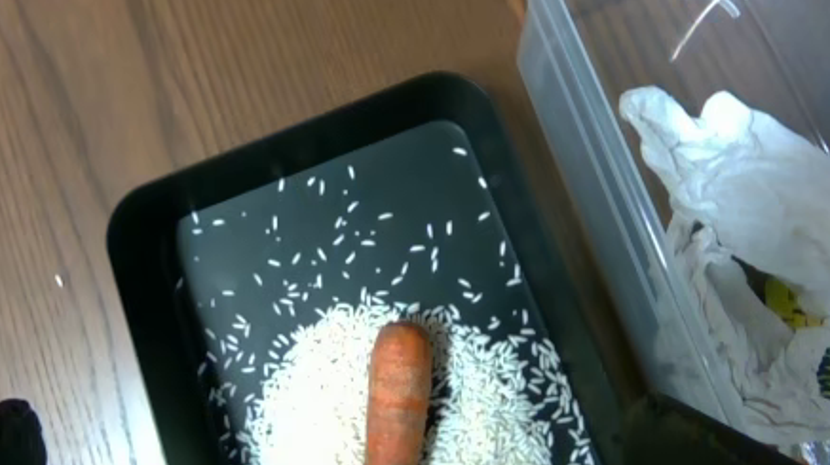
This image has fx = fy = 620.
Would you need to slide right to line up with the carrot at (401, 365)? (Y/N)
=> Y
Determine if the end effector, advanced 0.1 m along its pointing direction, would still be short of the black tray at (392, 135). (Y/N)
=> Y
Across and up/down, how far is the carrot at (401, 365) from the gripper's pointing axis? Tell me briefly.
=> You'd move 0.032 m right and 0.104 m down.
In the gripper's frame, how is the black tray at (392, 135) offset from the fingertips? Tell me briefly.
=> Shift 0.033 m right, 0.029 m down and 0.225 m forward.
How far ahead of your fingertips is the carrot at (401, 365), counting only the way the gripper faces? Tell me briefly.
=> Around 0.140 m forward.
